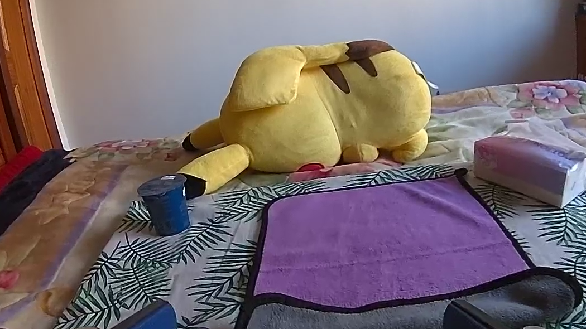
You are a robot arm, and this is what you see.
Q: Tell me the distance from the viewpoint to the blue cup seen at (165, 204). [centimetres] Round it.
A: ~52 cm
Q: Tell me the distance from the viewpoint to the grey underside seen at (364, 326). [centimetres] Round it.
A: ~32 cm
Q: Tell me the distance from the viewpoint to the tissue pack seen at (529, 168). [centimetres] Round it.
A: ~50 cm
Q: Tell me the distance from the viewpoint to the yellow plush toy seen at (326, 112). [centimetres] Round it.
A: ~72 cm
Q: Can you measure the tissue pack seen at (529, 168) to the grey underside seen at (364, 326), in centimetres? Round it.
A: ~34 cm
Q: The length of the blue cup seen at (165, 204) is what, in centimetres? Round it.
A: ~8 cm
